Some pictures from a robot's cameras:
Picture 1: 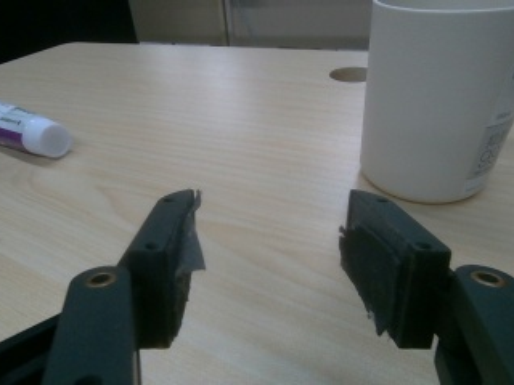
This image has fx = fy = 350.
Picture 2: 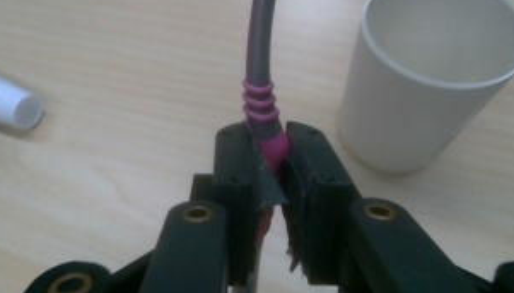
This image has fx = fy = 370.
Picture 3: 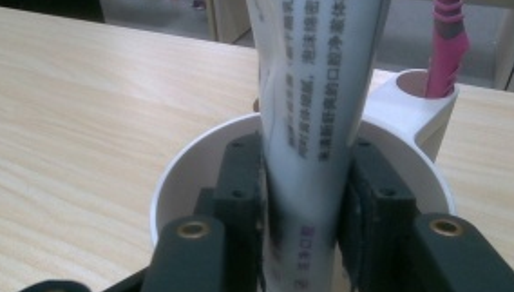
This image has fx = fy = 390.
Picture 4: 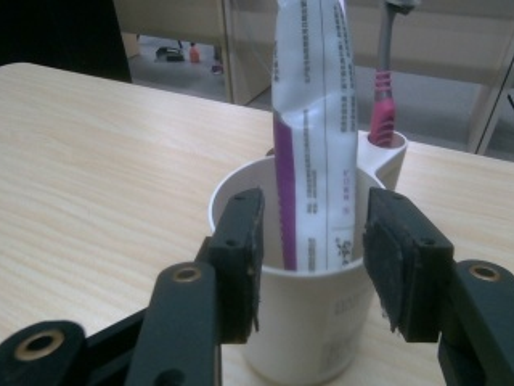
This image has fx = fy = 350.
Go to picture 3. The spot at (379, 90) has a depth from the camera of one hundred thirty-two millimetres.
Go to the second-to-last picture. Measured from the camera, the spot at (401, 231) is seventy-three millimetres away.
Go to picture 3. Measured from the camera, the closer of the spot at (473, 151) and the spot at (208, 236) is the spot at (208, 236).
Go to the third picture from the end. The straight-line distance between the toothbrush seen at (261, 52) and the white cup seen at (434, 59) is one hundred seventy-seven millimetres.
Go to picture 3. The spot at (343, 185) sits eighty millimetres from the camera.
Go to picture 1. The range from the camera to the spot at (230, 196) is two hundred six millimetres.
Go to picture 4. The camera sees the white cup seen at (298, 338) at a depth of one hundred thirty-seven millimetres.
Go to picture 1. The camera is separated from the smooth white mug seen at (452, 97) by one hundred fifty-four millimetres.
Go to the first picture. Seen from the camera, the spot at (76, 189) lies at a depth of two hundred thirty millimetres.
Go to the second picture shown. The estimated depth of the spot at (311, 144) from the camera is ninety-three millimetres.
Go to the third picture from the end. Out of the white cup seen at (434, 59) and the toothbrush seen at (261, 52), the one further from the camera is the white cup.
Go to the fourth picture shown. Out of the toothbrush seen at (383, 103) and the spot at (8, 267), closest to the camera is the toothbrush seen at (383, 103).
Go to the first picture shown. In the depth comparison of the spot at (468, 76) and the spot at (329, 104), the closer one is the spot at (468, 76).
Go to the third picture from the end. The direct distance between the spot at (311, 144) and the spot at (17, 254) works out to two hundred twenty-two millimetres.
